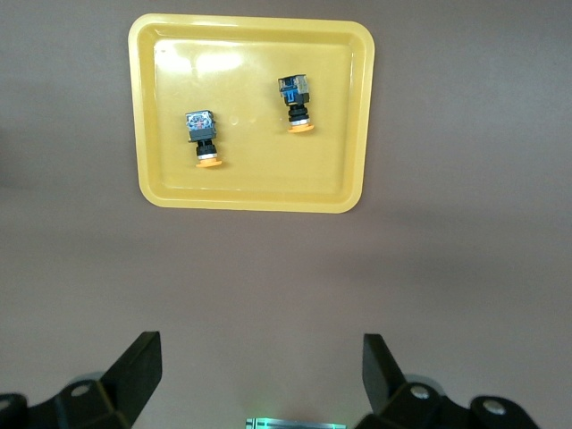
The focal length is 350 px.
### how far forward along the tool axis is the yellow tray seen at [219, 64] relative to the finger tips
363 millimeters

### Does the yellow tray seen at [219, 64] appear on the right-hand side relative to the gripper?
no

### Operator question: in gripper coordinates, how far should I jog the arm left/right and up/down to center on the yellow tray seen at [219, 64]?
left by 85 millimeters; up by 237 millimeters

